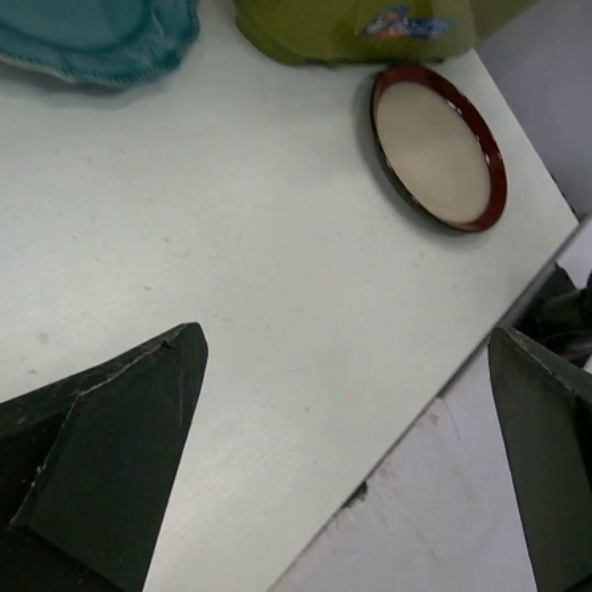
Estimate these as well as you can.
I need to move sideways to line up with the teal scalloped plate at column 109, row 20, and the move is 7.1 in to the left.
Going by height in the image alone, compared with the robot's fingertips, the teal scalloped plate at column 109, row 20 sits higher.
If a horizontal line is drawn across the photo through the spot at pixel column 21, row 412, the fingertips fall above it.
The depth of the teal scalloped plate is 14.7 in.
